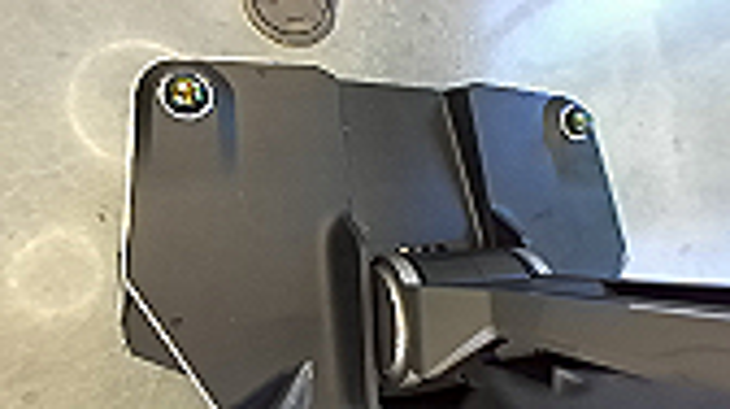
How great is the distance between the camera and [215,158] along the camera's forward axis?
1.366 feet

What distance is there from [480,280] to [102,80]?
2.324 feet

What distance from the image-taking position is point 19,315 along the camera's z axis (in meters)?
0.612

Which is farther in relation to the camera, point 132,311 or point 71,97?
point 71,97

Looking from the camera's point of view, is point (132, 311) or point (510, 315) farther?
point (132, 311)

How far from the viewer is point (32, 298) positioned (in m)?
0.623

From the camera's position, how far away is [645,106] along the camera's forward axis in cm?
109.7

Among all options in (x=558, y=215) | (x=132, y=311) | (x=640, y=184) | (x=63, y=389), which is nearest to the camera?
(x=132, y=311)

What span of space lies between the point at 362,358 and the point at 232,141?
10.37 inches

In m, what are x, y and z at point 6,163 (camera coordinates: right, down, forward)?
(-0.561, -0.065, 0.616)

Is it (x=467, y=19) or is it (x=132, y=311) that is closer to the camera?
(x=132, y=311)

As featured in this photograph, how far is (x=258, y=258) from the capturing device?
405 mm

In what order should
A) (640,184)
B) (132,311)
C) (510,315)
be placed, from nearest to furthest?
(510,315) < (132,311) < (640,184)

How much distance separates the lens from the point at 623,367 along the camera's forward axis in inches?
8.26

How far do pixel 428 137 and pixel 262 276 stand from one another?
1.000 ft

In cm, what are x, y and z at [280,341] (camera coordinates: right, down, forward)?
(-8.3, 13.5, 38.9)

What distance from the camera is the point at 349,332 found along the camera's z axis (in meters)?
0.391

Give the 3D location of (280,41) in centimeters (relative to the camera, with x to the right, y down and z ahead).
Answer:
(-16.9, -32.6, 78.6)

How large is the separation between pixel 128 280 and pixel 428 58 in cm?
76.1

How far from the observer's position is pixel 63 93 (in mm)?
665

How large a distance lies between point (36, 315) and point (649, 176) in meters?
1.396

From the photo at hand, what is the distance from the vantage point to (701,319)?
7.17 inches

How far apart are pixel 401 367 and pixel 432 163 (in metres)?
0.290
